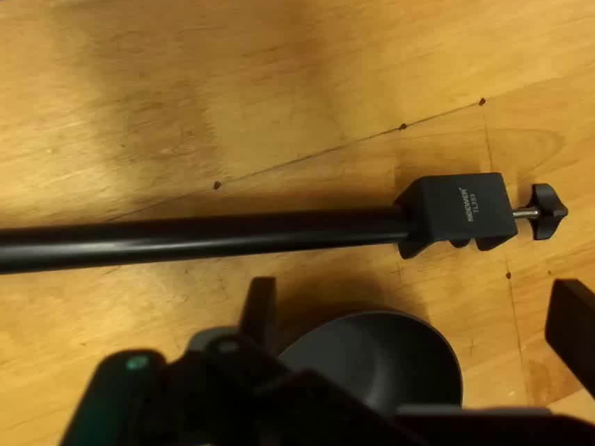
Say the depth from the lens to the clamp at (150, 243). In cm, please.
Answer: Looks like 31.9 centimeters.
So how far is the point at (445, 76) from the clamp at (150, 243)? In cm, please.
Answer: Looks like 24.3 centimeters.
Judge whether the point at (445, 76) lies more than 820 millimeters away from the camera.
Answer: no
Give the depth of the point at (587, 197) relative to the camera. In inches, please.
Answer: About 17.1 inches.
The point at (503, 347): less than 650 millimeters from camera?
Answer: yes
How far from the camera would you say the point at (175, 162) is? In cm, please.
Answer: Its depth is about 34.9 centimeters.
